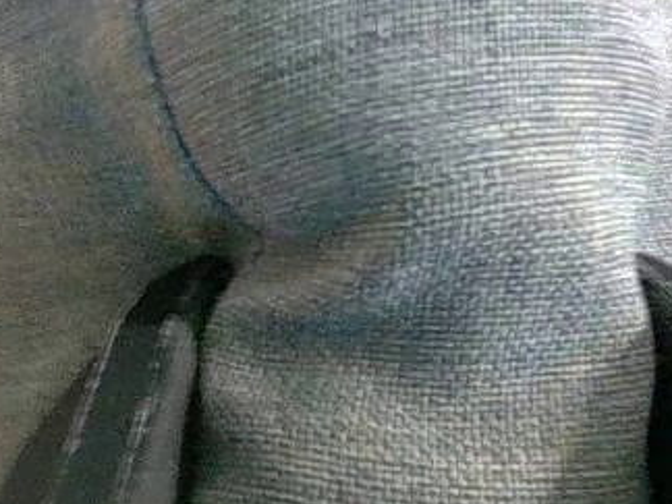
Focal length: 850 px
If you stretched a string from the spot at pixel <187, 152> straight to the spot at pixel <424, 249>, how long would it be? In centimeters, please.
~2.9 centimeters
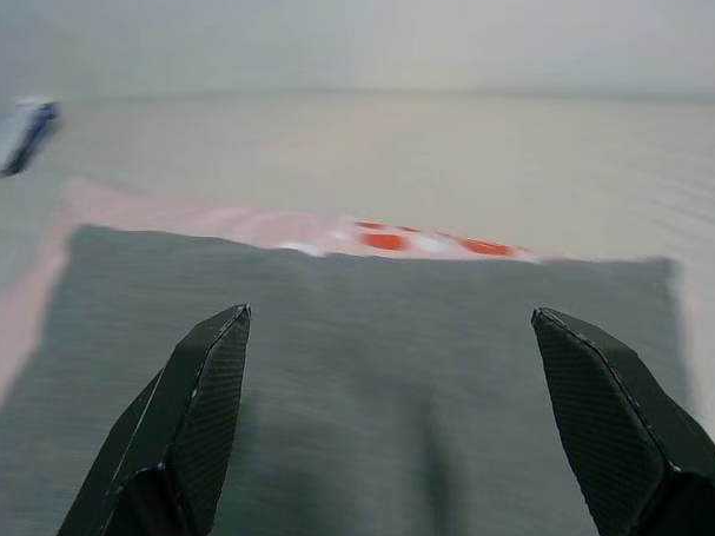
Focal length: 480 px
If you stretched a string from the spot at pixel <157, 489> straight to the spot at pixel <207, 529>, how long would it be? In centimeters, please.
~2.2 centimeters
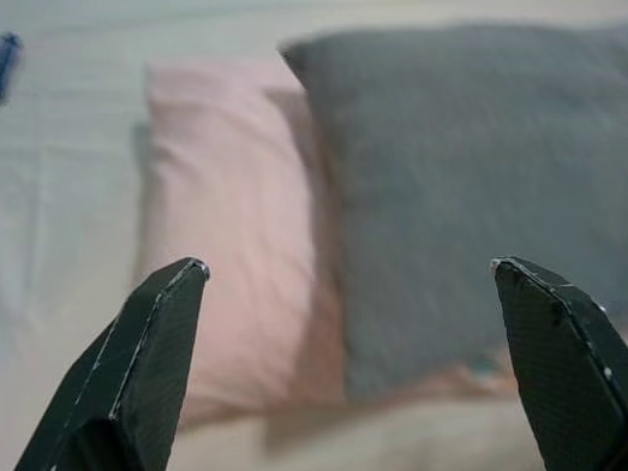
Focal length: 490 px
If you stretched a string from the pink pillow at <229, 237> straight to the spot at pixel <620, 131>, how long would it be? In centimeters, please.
~27.2 centimeters
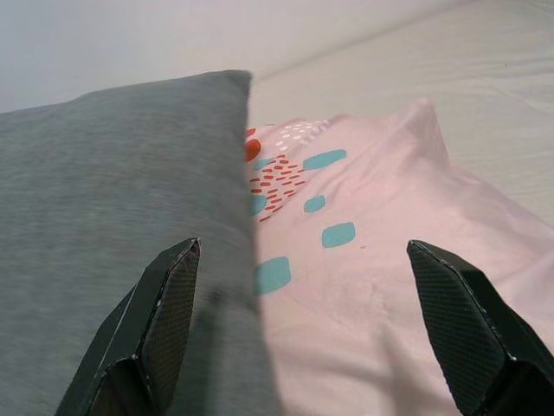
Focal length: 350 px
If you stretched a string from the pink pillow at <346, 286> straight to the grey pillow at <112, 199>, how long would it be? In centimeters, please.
~15.3 centimeters
